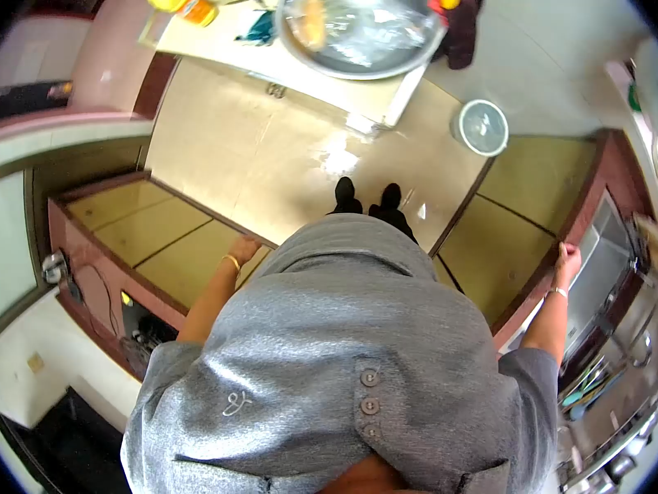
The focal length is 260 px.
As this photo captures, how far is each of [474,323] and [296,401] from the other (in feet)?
0.531

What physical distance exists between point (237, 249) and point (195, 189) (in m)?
1.113

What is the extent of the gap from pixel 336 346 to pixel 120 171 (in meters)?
1.827

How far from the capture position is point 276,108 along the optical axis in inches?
45.19

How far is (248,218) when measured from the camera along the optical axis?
1402mm

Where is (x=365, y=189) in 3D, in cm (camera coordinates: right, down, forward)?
(18.2, -28.9, 126.1)

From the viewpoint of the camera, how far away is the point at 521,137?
2.648ft

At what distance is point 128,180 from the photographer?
1.215 m

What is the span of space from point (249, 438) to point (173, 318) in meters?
0.684

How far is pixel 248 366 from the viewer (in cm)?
15.7

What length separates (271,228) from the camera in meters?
1.404

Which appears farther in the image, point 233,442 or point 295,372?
point 295,372

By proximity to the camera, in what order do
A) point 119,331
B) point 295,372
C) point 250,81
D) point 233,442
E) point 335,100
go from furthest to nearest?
point 250,81
point 119,331
point 335,100
point 295,372
point 233,442

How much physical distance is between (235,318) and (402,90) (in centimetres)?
47.3

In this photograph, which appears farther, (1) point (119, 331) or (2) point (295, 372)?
(1) point (119, 331)

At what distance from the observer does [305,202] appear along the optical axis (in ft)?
4.323

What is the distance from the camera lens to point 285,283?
0.208 meters

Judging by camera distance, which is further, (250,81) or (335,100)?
(250,81)

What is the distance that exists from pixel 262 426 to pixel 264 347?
5.9 cm

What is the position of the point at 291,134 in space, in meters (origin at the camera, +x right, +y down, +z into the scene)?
(-0.191, -0.573, 1.193)

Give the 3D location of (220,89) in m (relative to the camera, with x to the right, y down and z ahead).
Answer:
(-0.627, -0.912, 1.167)

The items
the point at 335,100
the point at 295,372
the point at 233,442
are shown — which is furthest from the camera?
the point at 335,100

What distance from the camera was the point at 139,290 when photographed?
648 mm
